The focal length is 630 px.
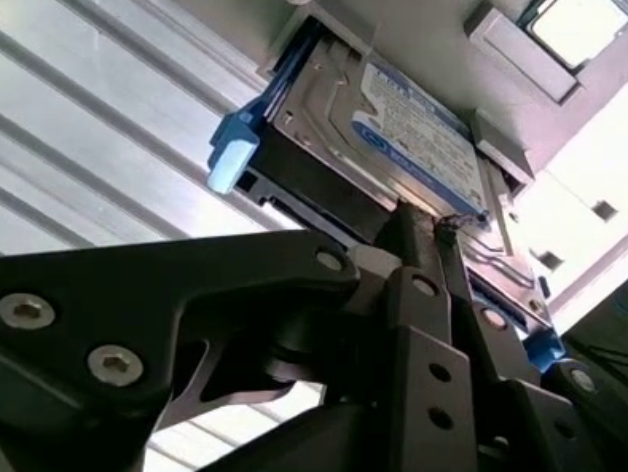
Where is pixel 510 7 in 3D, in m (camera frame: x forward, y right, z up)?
(0.279, 0.087, 0.101)

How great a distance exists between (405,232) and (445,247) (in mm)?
10

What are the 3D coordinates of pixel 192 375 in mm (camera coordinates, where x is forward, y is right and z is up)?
(101, -19, -22)

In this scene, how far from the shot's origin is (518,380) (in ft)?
0.318

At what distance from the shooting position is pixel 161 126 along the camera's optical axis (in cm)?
33.5

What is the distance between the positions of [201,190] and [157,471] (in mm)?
227

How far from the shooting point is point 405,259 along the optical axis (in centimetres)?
13.3

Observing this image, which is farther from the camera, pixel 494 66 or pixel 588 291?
pixel 588 291

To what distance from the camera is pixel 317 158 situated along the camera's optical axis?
0.168 m

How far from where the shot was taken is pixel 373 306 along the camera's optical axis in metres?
0.112

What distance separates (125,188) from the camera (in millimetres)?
354

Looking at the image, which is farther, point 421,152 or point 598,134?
point 598,134

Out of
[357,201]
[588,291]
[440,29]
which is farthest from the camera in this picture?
[588,291]

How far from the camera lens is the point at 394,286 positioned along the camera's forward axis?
115mm

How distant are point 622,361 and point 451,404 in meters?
1.404

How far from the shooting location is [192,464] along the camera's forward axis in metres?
0.449

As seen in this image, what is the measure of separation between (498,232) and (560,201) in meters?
0.139

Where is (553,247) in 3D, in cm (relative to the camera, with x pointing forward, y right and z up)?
(33.9, 13.3, -0.6)

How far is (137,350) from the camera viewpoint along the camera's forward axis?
0.258 ft

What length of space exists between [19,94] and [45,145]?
1.08 inches

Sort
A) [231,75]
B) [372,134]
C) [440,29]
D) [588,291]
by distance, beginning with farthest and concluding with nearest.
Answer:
[588,291] → [231,75] → [440,29] → [372,134]

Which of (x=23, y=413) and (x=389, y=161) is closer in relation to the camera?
(x=23, y=413)

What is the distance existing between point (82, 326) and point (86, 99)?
0.915 ft
